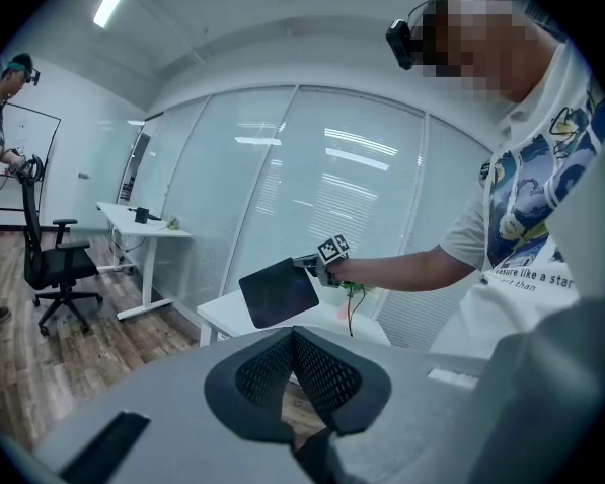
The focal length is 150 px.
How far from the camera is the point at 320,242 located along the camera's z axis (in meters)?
1.02

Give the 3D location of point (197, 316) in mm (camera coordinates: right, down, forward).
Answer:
(-1023, 720, 1210)

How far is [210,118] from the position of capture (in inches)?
49.65

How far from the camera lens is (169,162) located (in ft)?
4.44

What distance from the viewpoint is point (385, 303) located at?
3.011 ft

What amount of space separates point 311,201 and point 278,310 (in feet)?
2.48

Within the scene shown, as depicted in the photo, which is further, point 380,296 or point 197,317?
point 197,317

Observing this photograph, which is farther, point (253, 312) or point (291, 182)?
point (291, 182)

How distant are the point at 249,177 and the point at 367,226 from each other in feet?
3.11

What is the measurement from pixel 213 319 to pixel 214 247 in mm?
872

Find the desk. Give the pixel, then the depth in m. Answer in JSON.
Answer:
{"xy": [234, 315], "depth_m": 0.514}

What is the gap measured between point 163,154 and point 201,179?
1.01m

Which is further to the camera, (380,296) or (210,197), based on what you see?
(210,197)

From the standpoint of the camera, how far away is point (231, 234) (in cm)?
113.9

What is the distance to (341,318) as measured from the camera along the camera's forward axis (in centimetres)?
80.4

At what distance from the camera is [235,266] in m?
1.14

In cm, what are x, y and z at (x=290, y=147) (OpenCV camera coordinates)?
(-8.8, -72.9, 107.8)

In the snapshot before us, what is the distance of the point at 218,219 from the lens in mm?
1169
